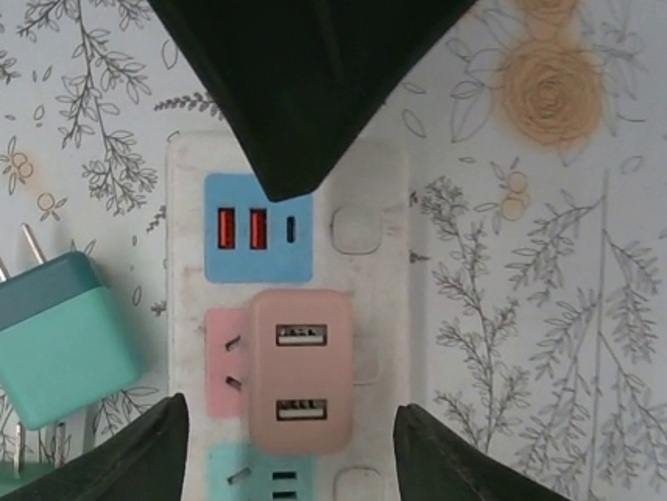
Operator: If the camera were rotated 180 degrees about its viewing axis, would the teal plug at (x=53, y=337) appear to the left of the gripper?
Robot: no
Operator: Which way does the teal plug travel if it's shoved outward, away from the photo's middle, left or right?
Robot: left
